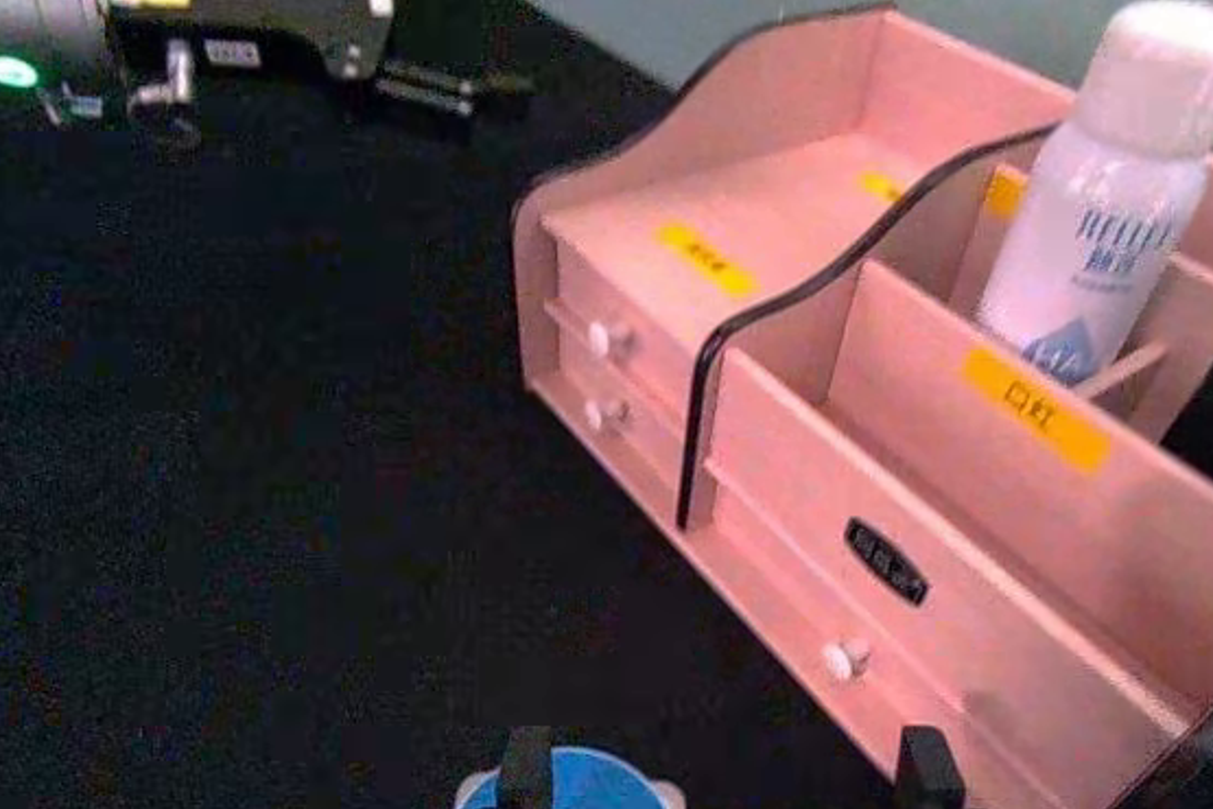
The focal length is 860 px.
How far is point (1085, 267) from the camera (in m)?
0.23
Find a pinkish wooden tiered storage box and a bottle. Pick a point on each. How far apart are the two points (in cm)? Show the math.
Pinkish wooden tiered storage box: at (1047, 525), depth ≈ 26.1 cm
Bottle: at (1115, 186), depth ≈ 21.8 cm
Offset in the image plane ≈ 8.9 cm
Depth offset = 26.1 − 21.8 = 4.3 cm
Distance = √(offset in the image plane² + depth offset²) = √(8.9² + 4.3²) = 9.9 cm
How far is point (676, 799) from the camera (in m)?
0.22
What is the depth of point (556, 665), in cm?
28.6
